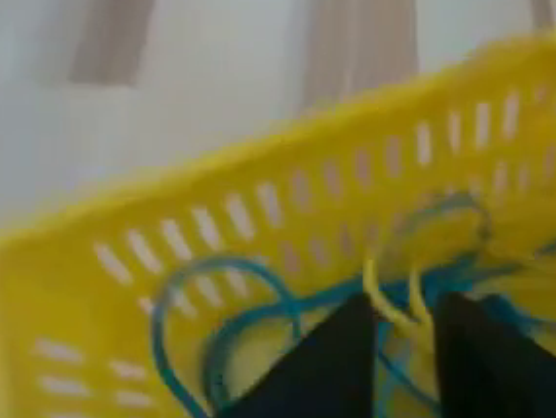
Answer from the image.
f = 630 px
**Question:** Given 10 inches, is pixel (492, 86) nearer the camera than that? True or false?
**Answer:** True

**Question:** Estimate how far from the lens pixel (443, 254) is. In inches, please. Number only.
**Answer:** 6.1

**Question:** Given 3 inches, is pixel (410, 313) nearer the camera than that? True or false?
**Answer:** False

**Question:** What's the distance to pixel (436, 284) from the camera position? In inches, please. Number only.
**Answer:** 6.1

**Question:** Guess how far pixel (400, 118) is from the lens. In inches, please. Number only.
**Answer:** 5.0

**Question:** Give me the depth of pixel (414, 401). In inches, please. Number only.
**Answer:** 5.7

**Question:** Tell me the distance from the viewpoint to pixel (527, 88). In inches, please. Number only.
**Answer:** 5.1

